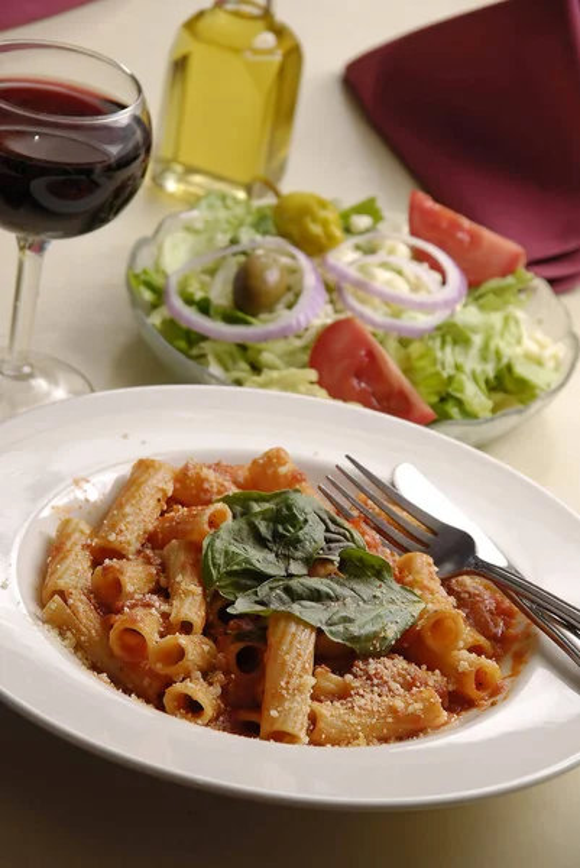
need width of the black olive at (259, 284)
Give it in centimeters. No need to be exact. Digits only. 2
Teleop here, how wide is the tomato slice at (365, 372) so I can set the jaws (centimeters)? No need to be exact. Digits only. 3
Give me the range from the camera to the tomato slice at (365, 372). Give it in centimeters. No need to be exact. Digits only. 83
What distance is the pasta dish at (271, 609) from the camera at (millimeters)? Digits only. 635
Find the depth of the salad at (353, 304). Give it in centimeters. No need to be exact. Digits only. 87
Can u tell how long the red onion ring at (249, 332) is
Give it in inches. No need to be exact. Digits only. 3
